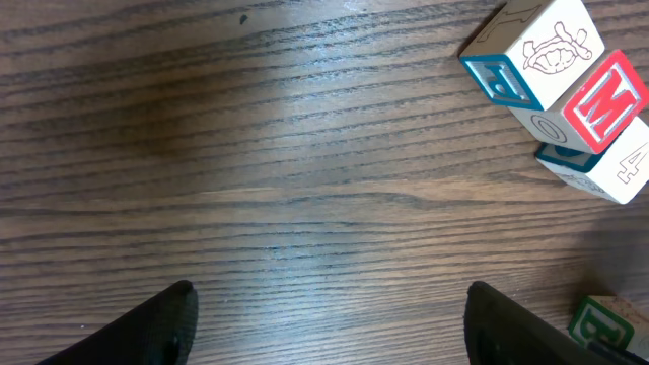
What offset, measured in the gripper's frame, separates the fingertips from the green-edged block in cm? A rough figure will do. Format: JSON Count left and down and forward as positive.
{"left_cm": -17, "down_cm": 8, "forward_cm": 6}

